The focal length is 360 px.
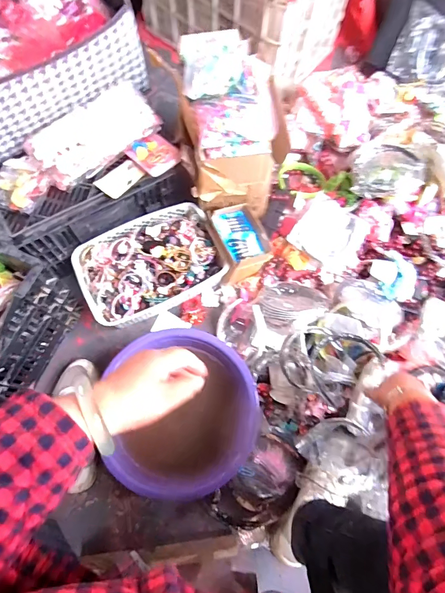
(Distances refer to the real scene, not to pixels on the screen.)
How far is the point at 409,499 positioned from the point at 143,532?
0.56m

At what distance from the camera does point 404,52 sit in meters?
1.00

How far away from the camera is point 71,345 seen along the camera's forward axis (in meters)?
0.79

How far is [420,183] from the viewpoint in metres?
0.80

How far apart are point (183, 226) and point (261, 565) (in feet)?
2.25

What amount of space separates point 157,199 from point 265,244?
26.5cm

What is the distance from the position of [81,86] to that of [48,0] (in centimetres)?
14.7

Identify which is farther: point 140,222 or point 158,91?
point 158,91

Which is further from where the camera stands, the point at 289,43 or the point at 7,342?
the point at 289,43

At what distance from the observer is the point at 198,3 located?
0.93 m

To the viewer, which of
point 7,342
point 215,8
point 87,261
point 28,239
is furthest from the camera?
point 215,8

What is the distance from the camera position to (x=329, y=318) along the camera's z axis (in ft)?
2.41

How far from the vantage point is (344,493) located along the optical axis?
0.66 m

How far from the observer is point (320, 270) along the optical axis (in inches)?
34.28

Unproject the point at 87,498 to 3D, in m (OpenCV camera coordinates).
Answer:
(-0.261, 0.393, 0.705)

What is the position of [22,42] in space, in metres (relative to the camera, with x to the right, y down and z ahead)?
(-0.342, -0.432, 0.620)

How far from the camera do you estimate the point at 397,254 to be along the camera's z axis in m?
0.83

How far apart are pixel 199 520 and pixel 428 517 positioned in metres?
0.52

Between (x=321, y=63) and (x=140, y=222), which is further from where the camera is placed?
(x=321, y=63)

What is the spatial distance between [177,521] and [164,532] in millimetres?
29

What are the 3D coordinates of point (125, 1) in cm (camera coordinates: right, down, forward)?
(-16.9, -51.5, 63.4)

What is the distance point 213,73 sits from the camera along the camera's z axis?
0.62 metres

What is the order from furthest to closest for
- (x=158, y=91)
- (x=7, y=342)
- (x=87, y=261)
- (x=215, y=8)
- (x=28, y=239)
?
(x=158, y=91), (x=215, y=8), (x=87, y=261), (x=28, y=239), (x=7, y=342)
